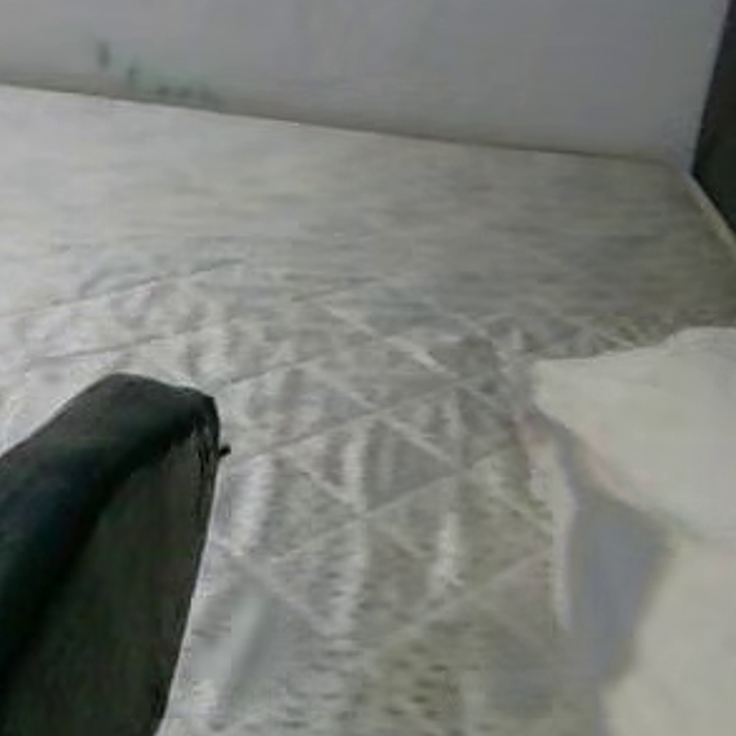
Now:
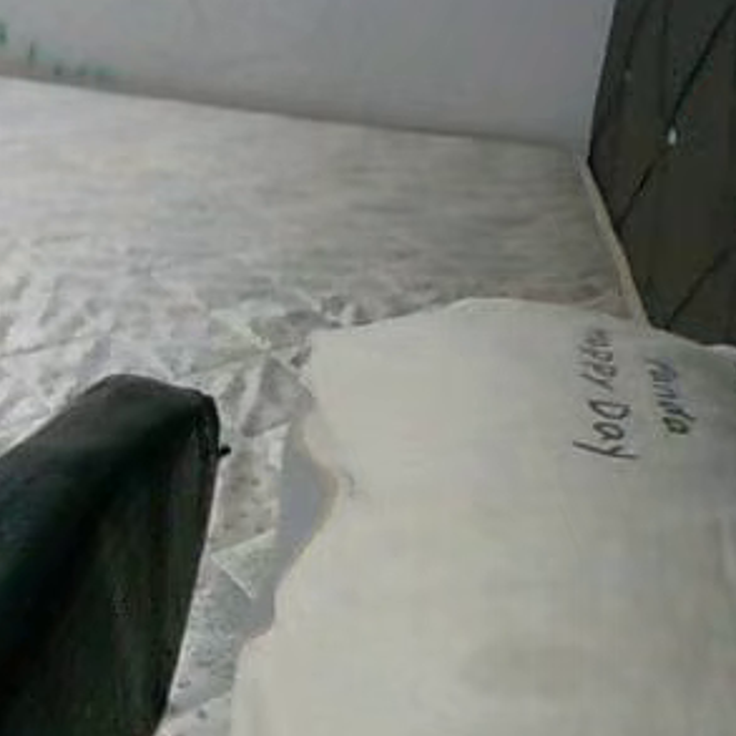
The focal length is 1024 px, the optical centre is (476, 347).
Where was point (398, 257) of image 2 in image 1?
[546, 280]
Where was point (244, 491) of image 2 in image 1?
[483, 525]
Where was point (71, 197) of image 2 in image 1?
[213, 222]
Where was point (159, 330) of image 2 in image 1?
[343, 359]
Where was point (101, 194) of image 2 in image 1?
[241, 219]
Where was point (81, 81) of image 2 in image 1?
[183, 102]
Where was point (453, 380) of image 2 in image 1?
out of view
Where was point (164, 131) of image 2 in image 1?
[280, 153]
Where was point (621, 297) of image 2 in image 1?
out of view
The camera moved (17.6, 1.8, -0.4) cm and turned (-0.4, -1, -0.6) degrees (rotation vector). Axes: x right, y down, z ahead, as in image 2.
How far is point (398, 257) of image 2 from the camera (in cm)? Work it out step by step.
Same point in image 1: (546, 280)
Lens distortion: small
With the camera's turn undone = (546, 280) rotated by (0.4, 1, 0.6) degrees = (565, 274)
Parallax in x = 565 - 398 = 167 px
Pixels from centre = 565 - 476 = 89 px
Depth = (focal length * move right - pixels from centre * move ahead) / parallax = (1024 * 17.6 - 89 * (-0.4)) / 167 = (18022.4 - (-35.6)) / 167 = 18058 / 167 = 108.1 cm
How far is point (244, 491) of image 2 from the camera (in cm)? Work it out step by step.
Same point in image 1: (483, 525)
Lens distortion: small
With the camera's turn undone = (483, 525) rotated by (0.4, 1, 0.6) degrees = (499, 518)
Parallax in x = 499 - 244 = 255 px
Pixels from centre = 499 - 476 = 23 px
Depth = (focal length * move right - pixels from centre * move ahead) / parallax = (1024 * 17.6 - 23 * (-0.4)) / 255 = (18022.4 - (-9.2)) / 255 = 18031.6 / 255 = 70.7 cm
